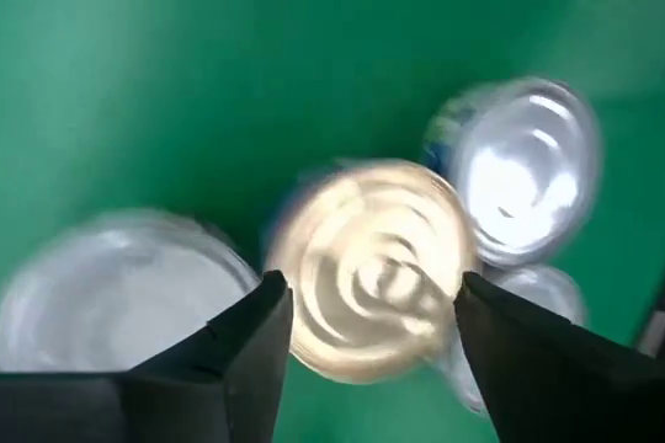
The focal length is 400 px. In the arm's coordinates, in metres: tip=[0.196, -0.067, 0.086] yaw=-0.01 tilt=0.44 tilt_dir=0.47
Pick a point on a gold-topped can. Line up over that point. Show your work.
Gold-topped can: at (368, 266)
Where the gripper would land: (345, 277)
Error right in the image ~ 0.008 m
Error up in the image ~ 0.003 m
Image right, in the arm's axes = (cos(yaw), sin(yaw)) = (cos(-0.01), sin(-0.01)) = (1.000, -0.010)
Image up, in the arm's axes = (-sin(yaw), cos(yaw)) = (0.010, 1.000)
Move = error right * image right + error up * image up = 0.008 * (1.000, -0.010) + 0.003 * (0.010, 1.000) = (0.008, 0.003) m
Goal = tip + move = (0.196, -0.067) + (0.008, 0.003) = (0.204, -0.064) m
Length of the move = sqrt(0.008**2 + 0.003**2) = 0.009 m
Already lined up (within 0.02 m)? 0.009 < 0.02, so yes
